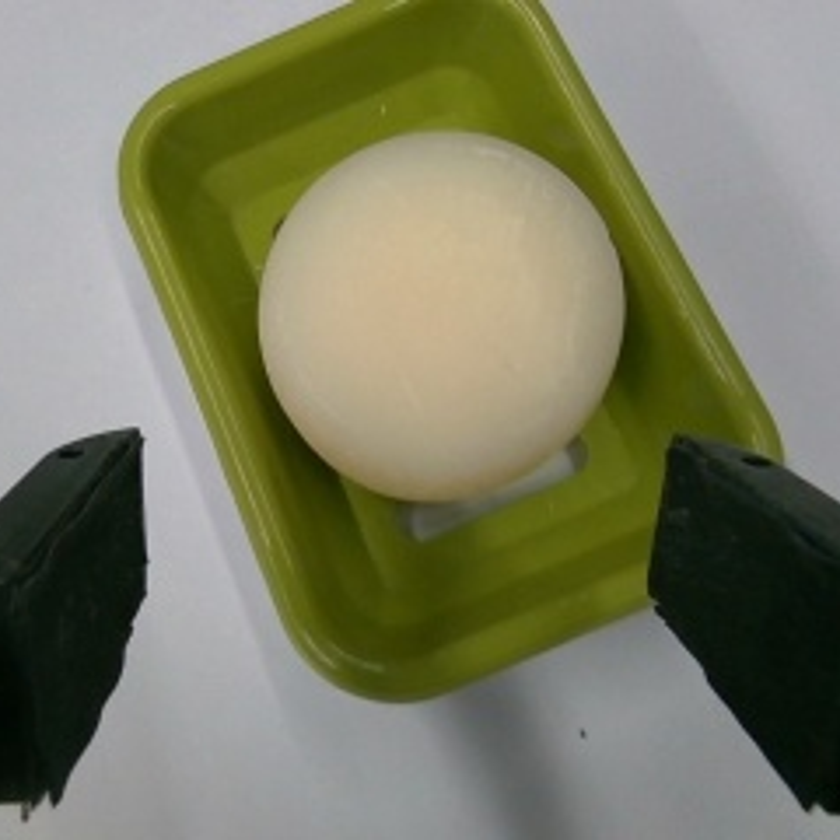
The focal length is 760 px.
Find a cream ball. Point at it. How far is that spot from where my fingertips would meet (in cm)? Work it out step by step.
Where the fingertips would meet: at (383, 478), depth: about 11.2 cm
Cream ball: at (442, 292), depth: about 12.8 cm
Forward = object depth - fingertip depth = 12.8 - 11.2 = 1.6 cm
Right of the fingertips: about 1.1 cm
Down from the fingertips: about -3.0 cm
Distance = sqrt(forward^2 + right^2 + down^2) = sqrt(1.6^2 + 1.1^2 + (-3.0)^2) = 3.6 cm
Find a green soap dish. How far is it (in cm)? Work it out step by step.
Position in the image: (411, 610)
Edge pixels: (210, 431), (665, 231)
Apparent span = sqrt((665 - 210)^2 + (431 - 231)^2) = 497 px
True span: about 9.1 cm
Depth = focal length * true span / apparent span = 760 * 9.1 / 497 = 13.9 cm
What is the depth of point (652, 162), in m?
0.175
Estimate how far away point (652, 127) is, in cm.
17.6
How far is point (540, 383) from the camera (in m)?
0.126
